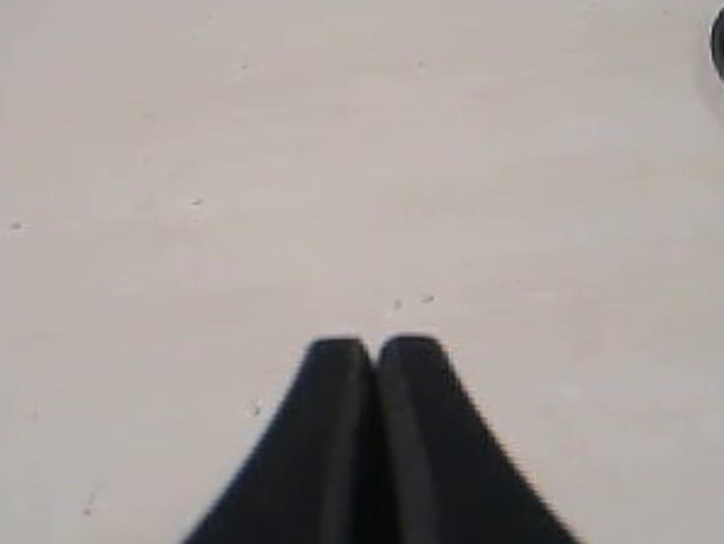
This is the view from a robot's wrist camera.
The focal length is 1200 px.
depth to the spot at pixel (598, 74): 52.5cm
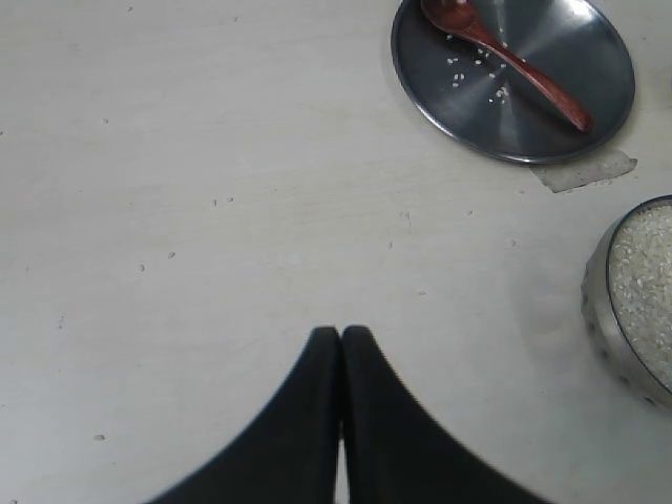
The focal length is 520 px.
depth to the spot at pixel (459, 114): 41.3cm
